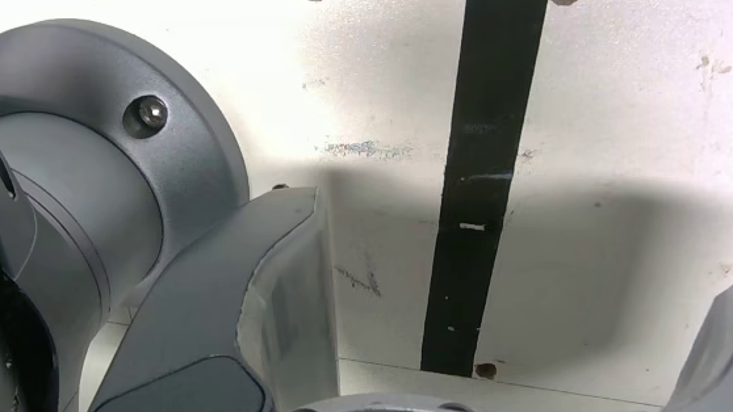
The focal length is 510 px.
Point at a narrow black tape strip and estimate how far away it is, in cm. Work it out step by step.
Pixel: (486, 162)
Opposite edges: (449, 146), (516, 159)
Apparent span = sqrt((516 - 449)^2 + (159 - 146)^2) = 68 px
Actual span ≈ 2.0 cm
Distance from the camera = focal length * actual span / apparent span = 510 * 2.0 / 68 = 15.0 cm
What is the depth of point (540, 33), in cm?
13.2
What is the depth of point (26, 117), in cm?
14.5
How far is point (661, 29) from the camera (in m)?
0.126
